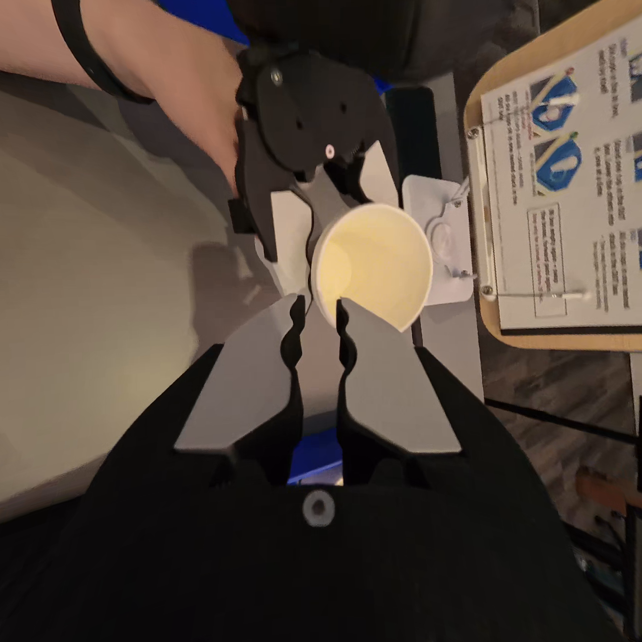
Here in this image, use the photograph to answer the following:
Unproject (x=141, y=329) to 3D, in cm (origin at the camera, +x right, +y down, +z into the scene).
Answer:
(-19.4, 1.0, 29.1)

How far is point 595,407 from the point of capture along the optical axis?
7.961 feet

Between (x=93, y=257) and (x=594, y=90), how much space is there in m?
0.529

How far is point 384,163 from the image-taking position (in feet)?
0.603

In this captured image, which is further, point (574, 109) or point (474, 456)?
point (574, 109)

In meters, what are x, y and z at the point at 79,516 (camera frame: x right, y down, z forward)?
(-0.045, 0.037, 0.051)

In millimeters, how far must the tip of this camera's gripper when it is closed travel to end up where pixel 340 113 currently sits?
106

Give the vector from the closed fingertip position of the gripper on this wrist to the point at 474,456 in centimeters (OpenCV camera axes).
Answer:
(3.6, 4.1, -8.1)

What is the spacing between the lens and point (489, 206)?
33.5 cm

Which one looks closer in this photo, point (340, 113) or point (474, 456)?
point (474, 456)

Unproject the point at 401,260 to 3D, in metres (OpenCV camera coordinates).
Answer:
(0.063, -0.047, 0.209)

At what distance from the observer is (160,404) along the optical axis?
7.2 cm

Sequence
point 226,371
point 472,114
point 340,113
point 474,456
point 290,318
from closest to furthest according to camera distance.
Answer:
point 474,456 < point 226,371 < point 290,318 < point 340,113 < point 472,114

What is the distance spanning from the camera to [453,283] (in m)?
0.511

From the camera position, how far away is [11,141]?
0.246 metres

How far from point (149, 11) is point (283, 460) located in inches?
14.07

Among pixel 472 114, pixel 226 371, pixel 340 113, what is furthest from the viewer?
pixel 472 114

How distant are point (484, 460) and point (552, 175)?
0.374 meters

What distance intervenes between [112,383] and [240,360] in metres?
0.275

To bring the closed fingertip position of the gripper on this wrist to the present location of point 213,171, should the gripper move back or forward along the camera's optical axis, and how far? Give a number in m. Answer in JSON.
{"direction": "forward", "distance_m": 0.181}

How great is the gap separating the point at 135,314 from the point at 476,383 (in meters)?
0.594

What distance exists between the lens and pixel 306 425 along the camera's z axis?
0.378 metres

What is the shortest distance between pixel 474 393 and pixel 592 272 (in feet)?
1.070

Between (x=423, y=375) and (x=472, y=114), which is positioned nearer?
(x=423, y=375)

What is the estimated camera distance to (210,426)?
6.6 cm

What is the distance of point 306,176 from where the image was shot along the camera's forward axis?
156 millimetres

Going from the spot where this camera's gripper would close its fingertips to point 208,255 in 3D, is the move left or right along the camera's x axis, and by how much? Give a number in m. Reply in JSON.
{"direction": "left", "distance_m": 0.134}
